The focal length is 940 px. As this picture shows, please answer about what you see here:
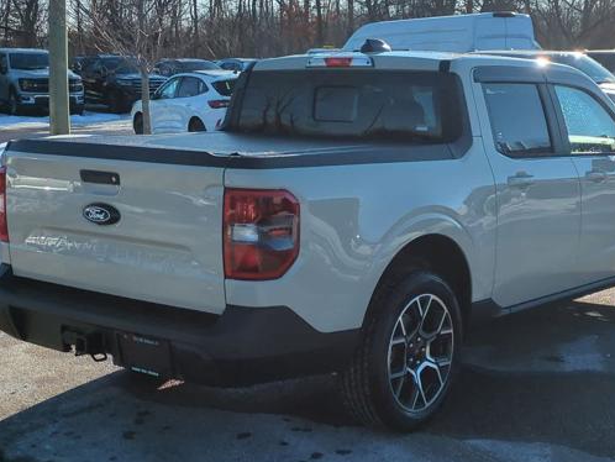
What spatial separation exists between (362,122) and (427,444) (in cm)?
179

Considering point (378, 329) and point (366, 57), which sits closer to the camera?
point (378, 329)

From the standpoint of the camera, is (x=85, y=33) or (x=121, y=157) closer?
(x=121, y=157)

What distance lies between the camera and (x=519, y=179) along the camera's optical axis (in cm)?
499

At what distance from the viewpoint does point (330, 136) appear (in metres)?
5.24

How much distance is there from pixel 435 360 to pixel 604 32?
124 feet

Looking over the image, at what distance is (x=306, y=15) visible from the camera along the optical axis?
4060 centimetres

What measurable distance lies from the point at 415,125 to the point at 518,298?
1116mm

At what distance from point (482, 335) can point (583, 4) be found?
3657 cm

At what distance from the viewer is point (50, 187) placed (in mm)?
4298

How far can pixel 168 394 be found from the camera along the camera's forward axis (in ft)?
16.4

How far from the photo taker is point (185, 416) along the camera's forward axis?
4673 mm

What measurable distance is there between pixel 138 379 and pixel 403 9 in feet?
100

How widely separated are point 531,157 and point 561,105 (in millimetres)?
614

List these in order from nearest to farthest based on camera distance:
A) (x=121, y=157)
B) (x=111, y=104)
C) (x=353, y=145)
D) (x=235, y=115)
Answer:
(x=121, y=157), (x=353, y=145), (x=235, y=115), (x=111, y=104)

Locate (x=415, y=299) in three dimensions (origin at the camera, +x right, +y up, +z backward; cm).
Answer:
(50, -32, -436)

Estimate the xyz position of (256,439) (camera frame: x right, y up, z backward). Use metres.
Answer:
(-0.24, -0.97, -4.38)

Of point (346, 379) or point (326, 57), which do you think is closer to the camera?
point (346, 379)

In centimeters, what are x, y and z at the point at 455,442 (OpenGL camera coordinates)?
(69, -99, -437)

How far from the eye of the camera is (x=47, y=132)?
20896mm

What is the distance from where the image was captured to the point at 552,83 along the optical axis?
5.58 m

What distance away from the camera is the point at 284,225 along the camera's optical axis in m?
3.73

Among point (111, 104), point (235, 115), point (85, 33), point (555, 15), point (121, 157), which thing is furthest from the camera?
point (555, 15)
